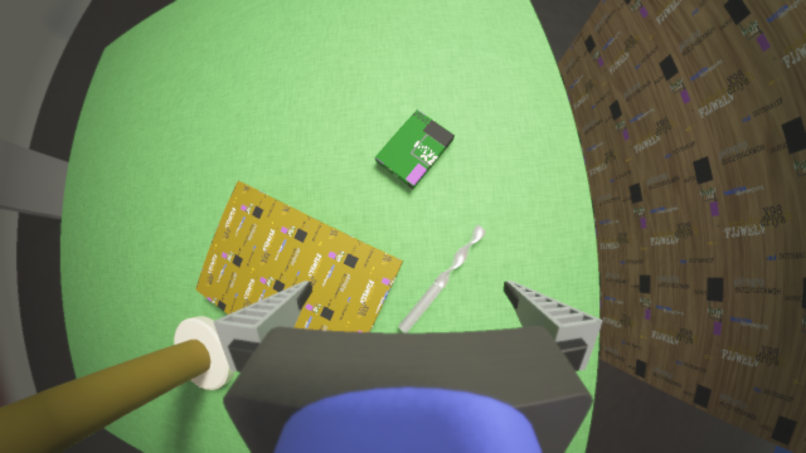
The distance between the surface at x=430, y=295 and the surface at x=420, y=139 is 0.15 m.
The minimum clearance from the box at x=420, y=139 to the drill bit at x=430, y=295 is 0.07 m.
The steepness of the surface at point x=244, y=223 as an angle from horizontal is 0°.
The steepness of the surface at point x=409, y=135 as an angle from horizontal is 0°.
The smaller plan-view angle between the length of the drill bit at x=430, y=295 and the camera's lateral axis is 52°.
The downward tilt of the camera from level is 84°.
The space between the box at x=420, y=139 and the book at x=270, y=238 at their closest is 0.07 m.
